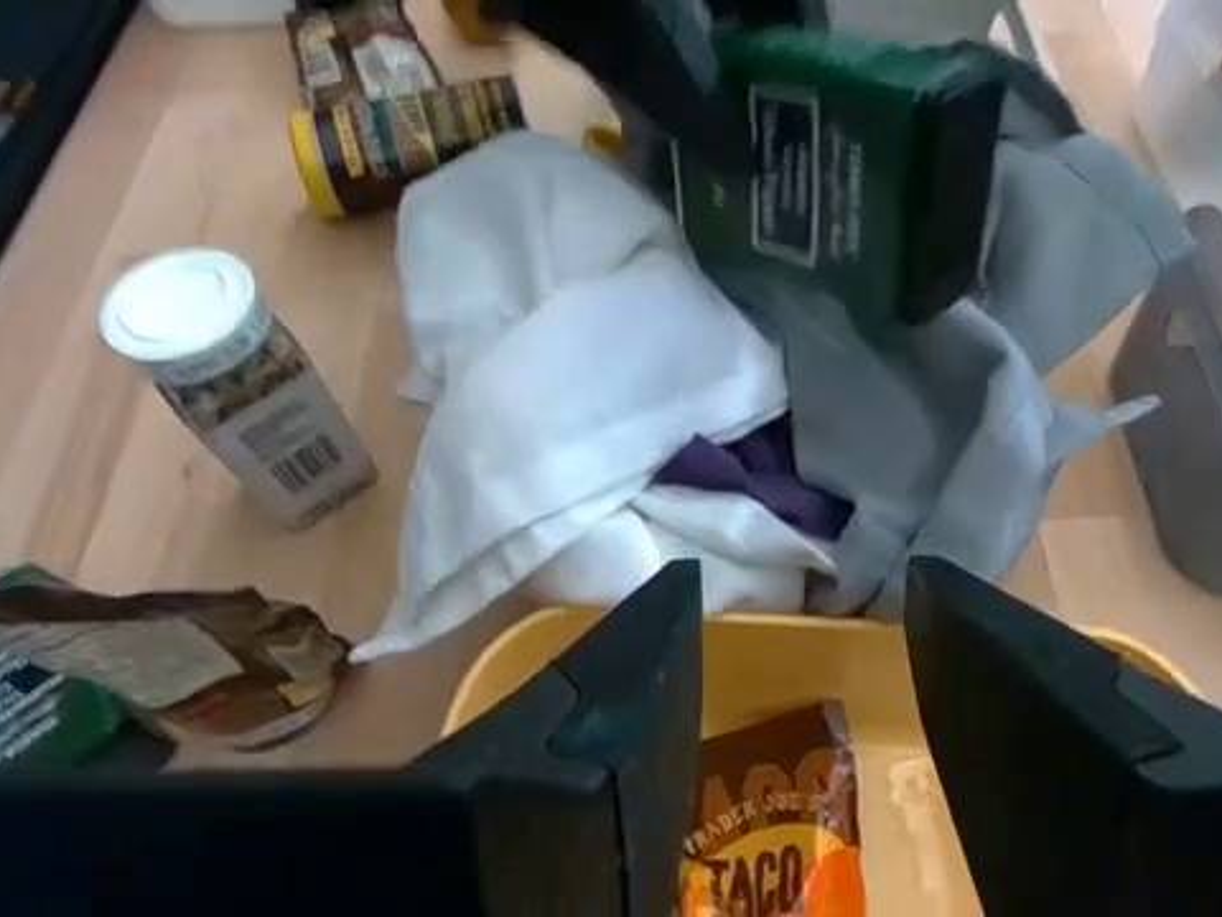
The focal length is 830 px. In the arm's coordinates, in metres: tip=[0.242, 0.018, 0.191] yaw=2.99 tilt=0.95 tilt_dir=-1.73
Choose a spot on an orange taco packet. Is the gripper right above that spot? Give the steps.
Orange taco packet: pixel (762, 854)
Spot straight below the gripper: (748, 835)
Offset right in the picture ≈ 0.004 m
Offset up in the picture ≈ -0.005 m
Picture right, in the arm's axes = (cos(yaw), sin(yaw)) = (cos(2.99), sin(2.99)) = (-0.989, 0.151)
Picture up, in the arm's axes = (-sin(yaw), cos(yaw)) = (-0.151, -0.989)
Move = offset right * picture right + offset up * picture up = 0.004 * (-0.989, 0.151) + (-0.005) * (-0.151, -0.989) = (-0.003, 0.006) m
New position = tip + move = (0.242, 0.018) + (-0.003, 0.006) = (0.239, 0.024) m
Distance to move = sqrt((-0.003)^2 + 0.006^2) = 0.007 m
Lined up (within 0.02 m)? 0.007 < 0.02, so yes
